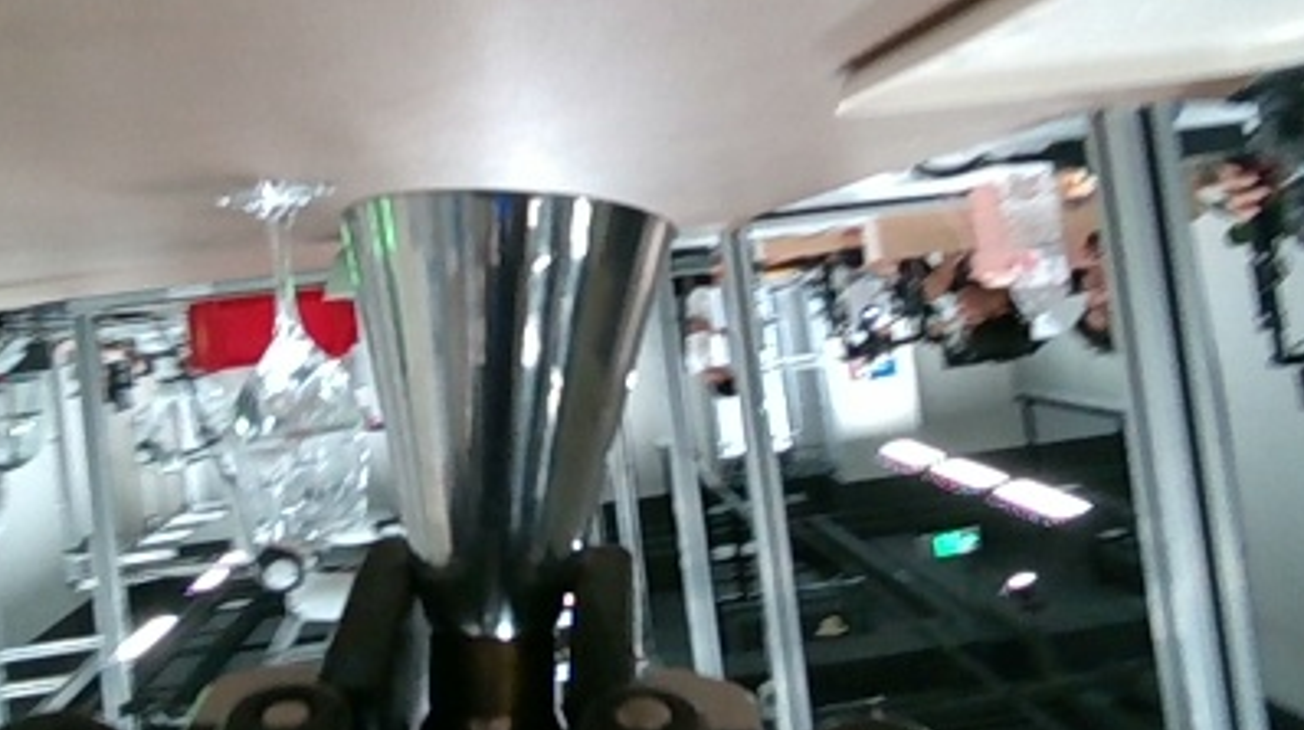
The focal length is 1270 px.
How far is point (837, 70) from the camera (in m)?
0.529
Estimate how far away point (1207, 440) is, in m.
0.795
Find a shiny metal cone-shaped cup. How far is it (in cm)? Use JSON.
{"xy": [502, 302], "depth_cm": 13.6}
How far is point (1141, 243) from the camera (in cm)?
80.1
